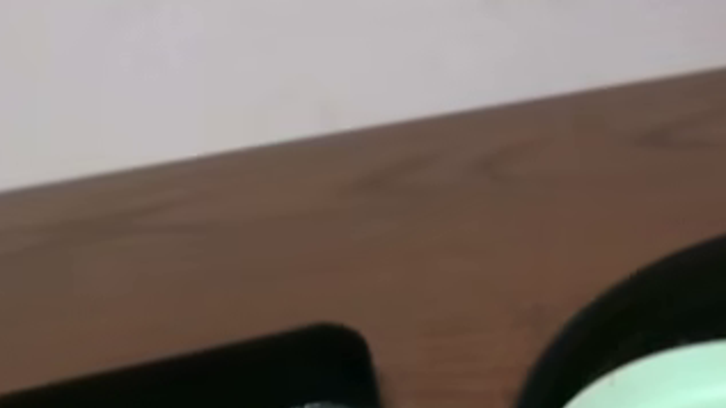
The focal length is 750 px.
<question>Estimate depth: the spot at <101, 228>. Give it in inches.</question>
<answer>21.4 inches</answer>
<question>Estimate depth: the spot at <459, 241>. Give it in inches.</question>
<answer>17.4 inches</answer>
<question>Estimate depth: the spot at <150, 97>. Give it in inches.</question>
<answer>23.5 inches</answer>
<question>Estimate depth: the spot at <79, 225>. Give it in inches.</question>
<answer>21.8 inches</answer>
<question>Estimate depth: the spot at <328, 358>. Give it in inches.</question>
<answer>12.9 inches</answer>
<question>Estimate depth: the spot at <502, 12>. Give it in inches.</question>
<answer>22.5 inches</answer>
